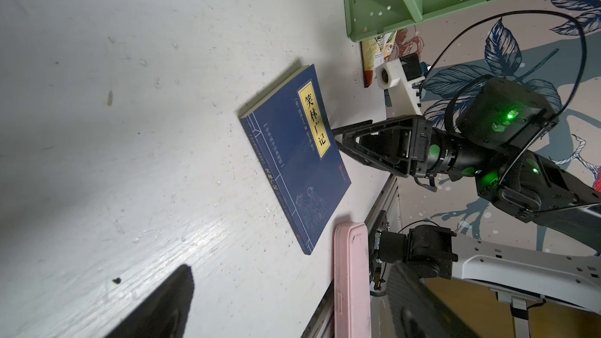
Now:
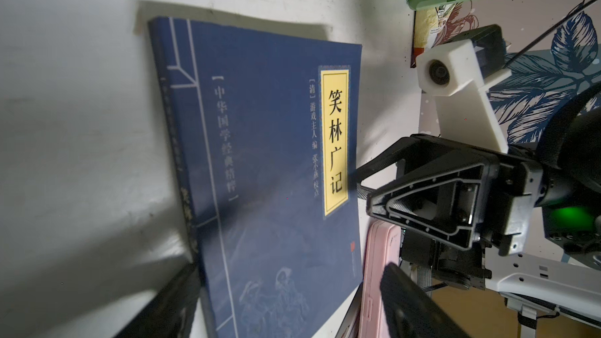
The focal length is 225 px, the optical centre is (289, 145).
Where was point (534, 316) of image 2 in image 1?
[524, 307]
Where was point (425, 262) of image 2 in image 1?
[400, 257]
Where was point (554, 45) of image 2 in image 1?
[486, 54]
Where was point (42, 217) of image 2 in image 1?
[59, 207]
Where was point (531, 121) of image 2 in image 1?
hidden
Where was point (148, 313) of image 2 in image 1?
on the gripper
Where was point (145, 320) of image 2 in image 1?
on the gripper
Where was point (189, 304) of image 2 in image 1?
on the gripper
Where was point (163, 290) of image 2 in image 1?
on the gripper
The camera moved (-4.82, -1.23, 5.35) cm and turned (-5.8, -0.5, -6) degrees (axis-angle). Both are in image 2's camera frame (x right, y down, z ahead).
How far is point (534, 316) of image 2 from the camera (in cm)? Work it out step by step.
Match in image 1: (524, 307)
Lens distortion: small, but non-square pixels can throw off triangulation
Estimated depth: about 61.8 cm
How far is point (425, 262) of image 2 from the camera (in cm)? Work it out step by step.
Match in image 1: (400, 257)
Lens distortion: small, but non-square pixels can throw off triangulation
Estimated depth: about 43.2 cm
